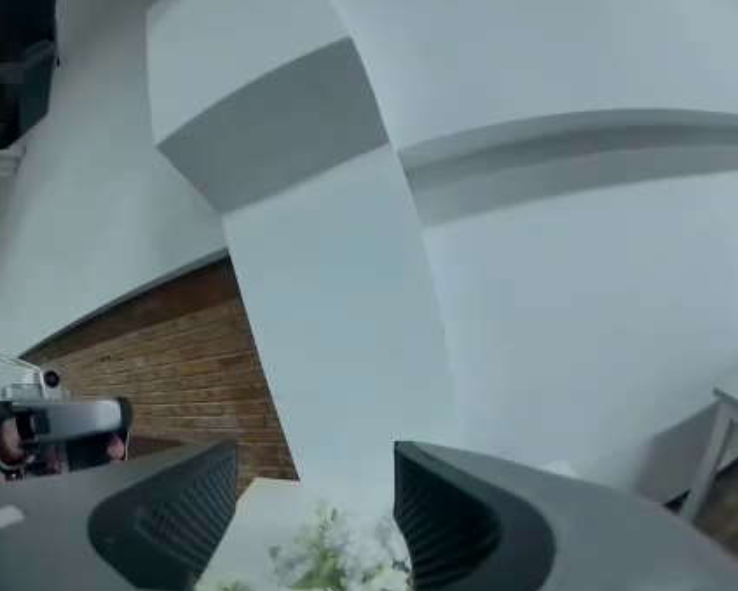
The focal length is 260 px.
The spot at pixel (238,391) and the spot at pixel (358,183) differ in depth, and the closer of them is the spot at pixel (358,183).
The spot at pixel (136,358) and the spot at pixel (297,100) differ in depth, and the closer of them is the spot at pixel (297,100).
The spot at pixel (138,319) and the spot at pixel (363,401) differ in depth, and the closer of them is the spot at pixel (363,401).
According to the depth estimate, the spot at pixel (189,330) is 800 mm from the camera.
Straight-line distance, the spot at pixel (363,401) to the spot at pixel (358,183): 443 mm.
